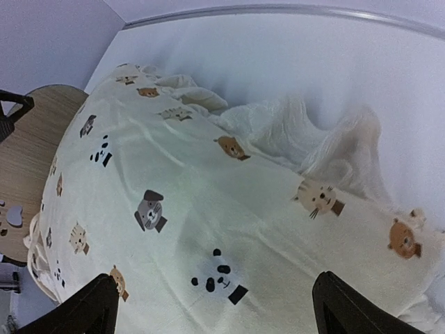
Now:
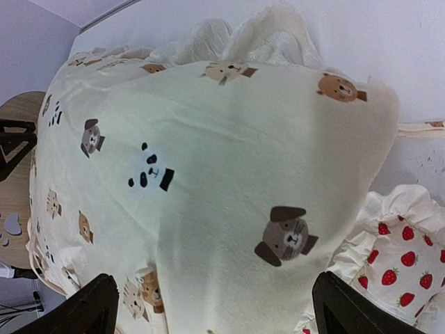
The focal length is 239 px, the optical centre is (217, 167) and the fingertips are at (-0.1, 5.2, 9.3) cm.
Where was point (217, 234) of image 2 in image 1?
out of view
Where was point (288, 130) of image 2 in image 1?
[358, 281]
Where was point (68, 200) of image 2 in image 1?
[101, 247]
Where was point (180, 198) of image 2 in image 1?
[248, 315]
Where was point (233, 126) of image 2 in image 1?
[315, 265]
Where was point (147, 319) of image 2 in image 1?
out of view
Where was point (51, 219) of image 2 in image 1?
[72, 252]
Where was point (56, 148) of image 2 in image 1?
[96, 190]
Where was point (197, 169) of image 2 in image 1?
[271, 295]
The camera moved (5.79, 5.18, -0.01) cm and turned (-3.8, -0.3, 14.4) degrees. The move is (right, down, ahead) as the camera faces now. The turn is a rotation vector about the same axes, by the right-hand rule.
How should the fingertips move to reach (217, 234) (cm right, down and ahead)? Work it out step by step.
Same point in image 1: out of view, so can't triangulate
Estimated depth: about 11.6 cm
Right of the camera = (x - centre x) * depth / focal length = (217 - 217) * 11.6 / 239 = 0.0 cm
Down from the camera = (y - centre y) * depth / focal length = (234 - 167) * 11.6 / 239 = 3.3 cm
Offset = (right, down, depth) - fingertips = (0.0, 3.3, 11.6) - (-0.1, 5.2, 9.3) = (0.1, -1.9, 2.3) cm
Would the fingertips close on that exact spot? no
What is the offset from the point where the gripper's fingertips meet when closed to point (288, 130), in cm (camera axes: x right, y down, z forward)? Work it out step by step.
Same point in image 1: (358, 281)
Lens distortion: too large to triangulate
Estimated depth: about 11.1 cm
Right of the camera = (x - centre x) * depth / focal length = (288 - 217) * 11.1 / 239 = 3.3 cm
Down from the camera = (y - centre y) * depth / focal length = (130 - 167) * 11.1 / 239 = -1.7 cm
Offset = (right, down, depth) - fingertips = (3.3, -1.7, 11.1) - (-0.1, 5.2, 9.3) = (3.4, -6.9, 1.8) cm
Would the fingertips close on that exact spot? no
